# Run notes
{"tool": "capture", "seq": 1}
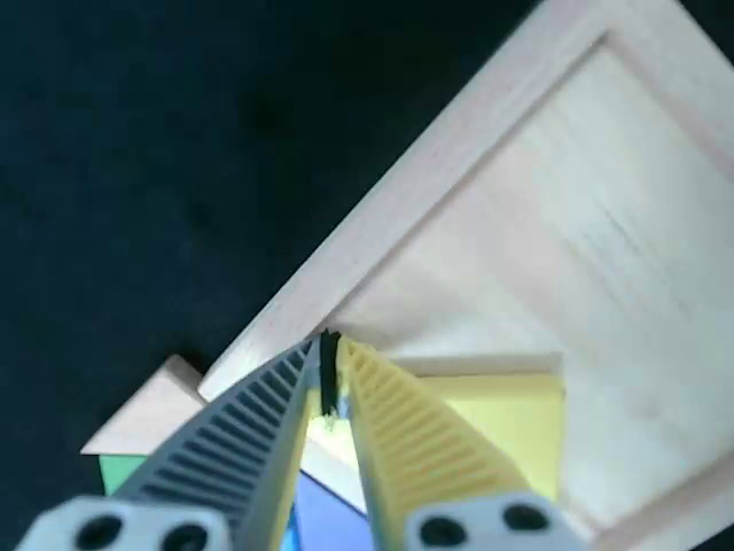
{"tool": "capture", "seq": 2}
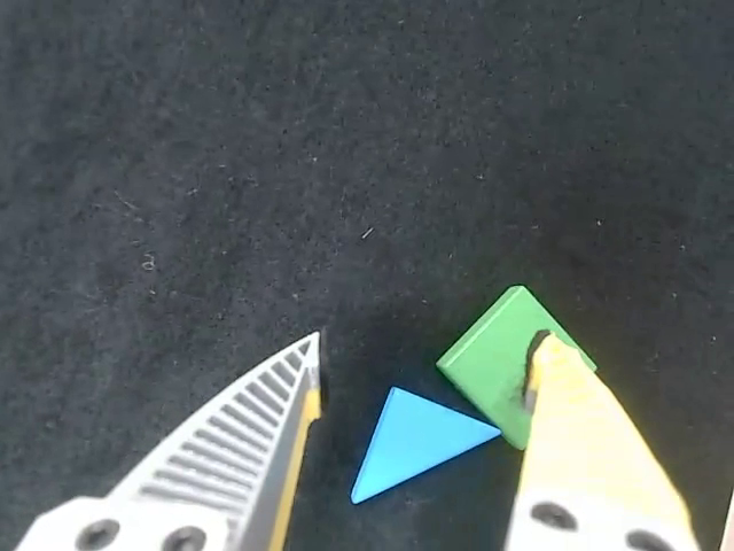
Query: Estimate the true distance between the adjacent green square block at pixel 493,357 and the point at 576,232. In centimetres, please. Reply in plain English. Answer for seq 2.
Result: Around 5.0 centimetres.
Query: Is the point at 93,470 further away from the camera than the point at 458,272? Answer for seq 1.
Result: Yes
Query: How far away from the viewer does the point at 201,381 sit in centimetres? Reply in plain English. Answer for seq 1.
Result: I'd estimate 12.6 centimetres.
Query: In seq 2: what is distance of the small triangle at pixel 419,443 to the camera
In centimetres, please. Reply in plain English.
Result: About 15.2 centimetres.
